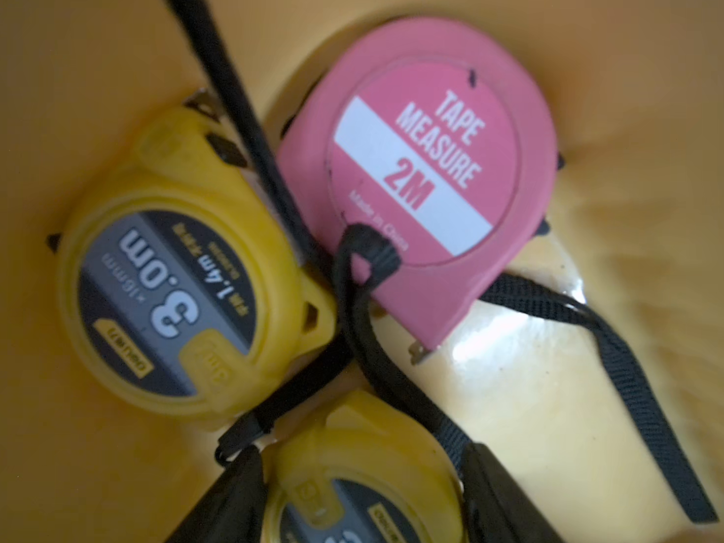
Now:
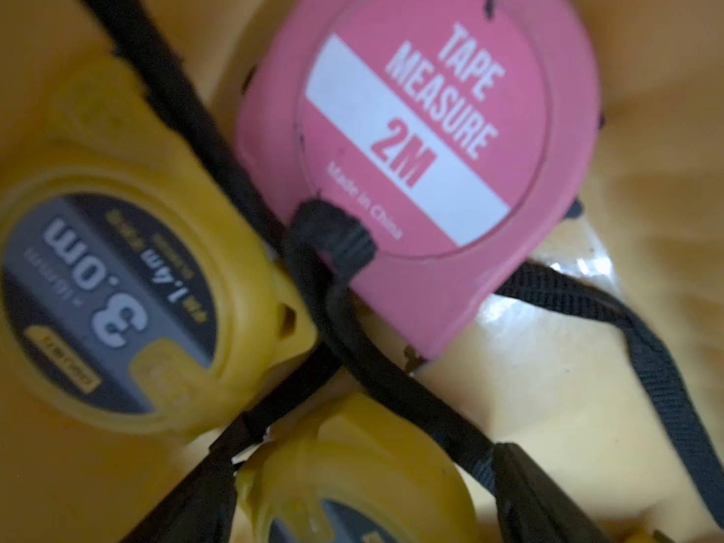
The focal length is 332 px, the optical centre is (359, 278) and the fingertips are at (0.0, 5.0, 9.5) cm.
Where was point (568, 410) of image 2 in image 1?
[549, 409]
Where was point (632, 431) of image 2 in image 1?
[607, 429]
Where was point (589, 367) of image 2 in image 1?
[566, 369]
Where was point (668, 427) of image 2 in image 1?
[638, 423]
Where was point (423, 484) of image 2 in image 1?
[420, 460]
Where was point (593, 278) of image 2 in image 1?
[566, 290]
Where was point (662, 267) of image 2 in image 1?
[620, 280]
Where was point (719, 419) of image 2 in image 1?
[680, 415]
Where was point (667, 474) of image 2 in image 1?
[641, 469]
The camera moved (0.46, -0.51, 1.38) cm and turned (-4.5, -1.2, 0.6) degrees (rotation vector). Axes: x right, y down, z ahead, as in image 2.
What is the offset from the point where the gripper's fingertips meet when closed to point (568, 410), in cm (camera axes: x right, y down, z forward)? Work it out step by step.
In image 1: (549, 409)
Lens distortion: small
With the camera's turn undone = (549, 409) rotated by (4.5, 1.2, -0.6) degrees = (554, 379)
Disparity in y = 379 - 410 = -31 px
Pixels from centre = 379 - 278 = 101 px
Depth = (focal length * move down - pixels from centre * move ahead) / disparity = (332 * (-0.51) - 101 * 1.38) / (-31) = (-169.32 - 139.38) / (-31) = -308.7 / (-31) = 10.0 cm
Right of the camera ~ 6.3 cm
Down from the camera ~ 3.7 cm
Offset = (right, down, depth) - fingertips = (6.3, 3.7, 10.0) - (0.0, 5.0, 9.5) = (6.3, -1.3, 0.5) cm
Between the fingers? no
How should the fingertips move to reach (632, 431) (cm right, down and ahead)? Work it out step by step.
In image 1: (607, 429)
Lens distortion: small
With the camera's turn undone = (607, 429) rotated by (4.5, 1.2, -0.6) degrees = (611, 398)
Disparity in y = 398 - 431 = -33 px
Pixels from centre = 398 - 278 = 120 px
Depth = (focal length * move down - pixels from centre * move ahead) / disparity = (332 * (-0.51) - 120 * 1.38) / (-33) = (-169.32 - 165.6) / (-33) = -334.92 / (-33) = 10.1 cm
Right of the camera ~ 8.3 cm
Down from the camera ~ 4.4 cm
Offset = (right, down, depth) - fingertips = (8.3, 4.4, 10.1) - (0.0, 5.0, 9.5) = (8.3, -0.6, 0.6) cm
Between the fingers? no
